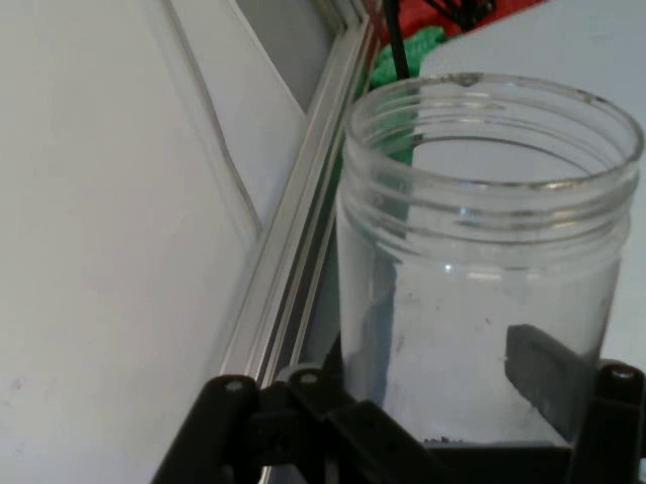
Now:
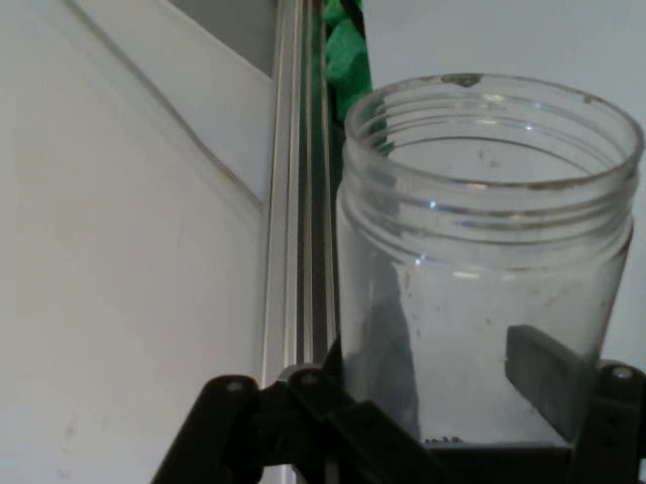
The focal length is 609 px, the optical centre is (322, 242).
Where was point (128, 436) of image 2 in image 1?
[69, 409]
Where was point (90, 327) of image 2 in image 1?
[69, 290]
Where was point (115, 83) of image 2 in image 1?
[169, 65]
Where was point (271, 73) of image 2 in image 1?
[306, 107]
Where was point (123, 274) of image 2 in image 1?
[116, 249]
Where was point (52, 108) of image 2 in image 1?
[106, 68]
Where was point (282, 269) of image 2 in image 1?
[264, 297]
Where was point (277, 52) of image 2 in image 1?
[318, 91]
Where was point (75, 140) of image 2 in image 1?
[116, 106]
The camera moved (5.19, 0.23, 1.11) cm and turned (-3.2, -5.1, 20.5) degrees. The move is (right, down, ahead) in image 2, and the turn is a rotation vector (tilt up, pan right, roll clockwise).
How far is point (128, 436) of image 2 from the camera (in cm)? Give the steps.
Same point in image 1: (69, 409)
Lens distortion: small
Without the rotation = (69, 409) rotated by (3.2, 5.1, -20.5) degrees = (197, 434)
Parallax in x = 197 − 128 = 69 px
Pixels from centre = 197 − 322 = -125 px
Depth = (focal length × move right − pixels from centre × move ahead) / parallax = (609 × 5.19 − (-125) × 1.11) / 69 = (3160.71 − (-138.75)) / 69 = 3299.46 / 69 = 47.8 cm
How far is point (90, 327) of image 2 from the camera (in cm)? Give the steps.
Same point in image 1: (69, 290)
Lens distortion: small
Without the rotation = (69, 290) rotated by (3.2, 5.1, -20.5) degrees = (156, 329)
Parallax in x = 156 − 90 = 66 px
Pixels from centre = 156 − 322 = -166 px
Depth = (focal length × move right − pixels from centre × move ahead) / parallax = (609 × 5.19 − (-166) × 1.11) / 66 = (3160.71 − (-184.26)) / 66 = 3344.97 / 66 = 50.7 cm
